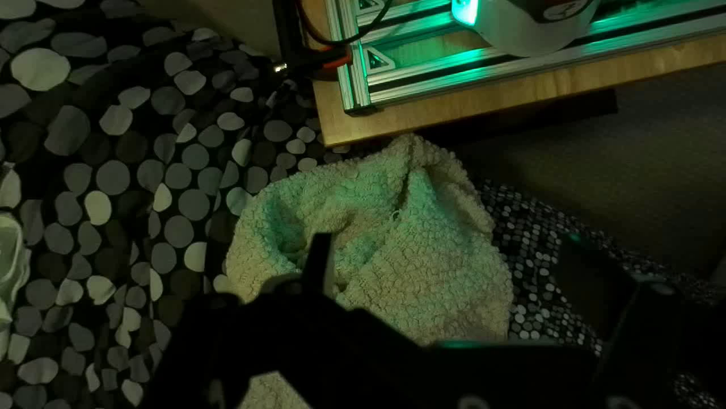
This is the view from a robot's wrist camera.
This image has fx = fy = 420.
I'm trying to figure out how much farther back the point at [89, 264] is than the blanket at [431, 272]. Any idea in cm? about 20.6 cm
I'm trying to figure out how much farther back the point at [674, 191] is than the point at [429, 46]. Any idea in cm? about 59.3 cm
I'm trying to figure out how much farther back the point at [623, 148] is than the point at [39, 131]. Any idea in cm? about 48.3 cm
Estimate the true distance between the blanket at [431, 272] and the point at [674, 191]. (in cm) about 103.7 cm
